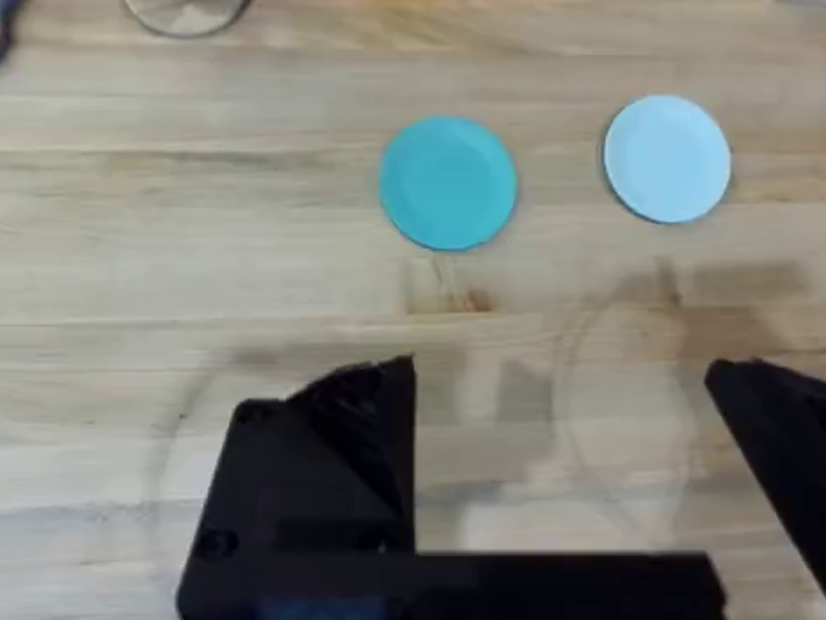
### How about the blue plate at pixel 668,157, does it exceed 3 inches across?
Yes

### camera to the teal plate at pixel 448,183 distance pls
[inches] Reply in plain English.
The teal plate at pixel 448,183 has a depth from the camera of 21.3 inches.

